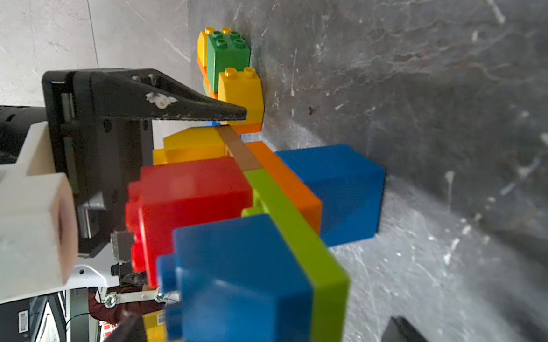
Tell me how far into the scene the spot at column 532, row 190 sits, measured from the camera.
0.084 metres

Tell me the distance between the spot at column 532, row 190 and the spot at column 416, row 148.
0.039 metres

Judging by depth only, is the spot at column 271, row 42 nearer to the viewer than the spot at column 408, row 272? (Y/N)
N

